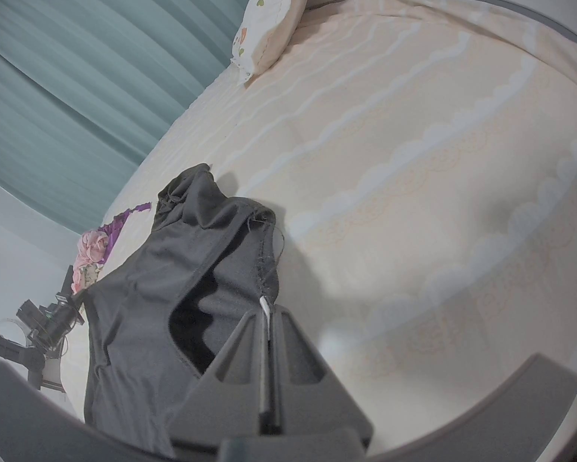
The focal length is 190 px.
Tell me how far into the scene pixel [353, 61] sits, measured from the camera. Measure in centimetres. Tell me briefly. Roughly 20 cm from the viewpoint.
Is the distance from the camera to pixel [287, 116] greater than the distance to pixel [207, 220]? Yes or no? Yes
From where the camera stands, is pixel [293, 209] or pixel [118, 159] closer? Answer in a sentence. Pixel [293, 209] is closer to the camera.
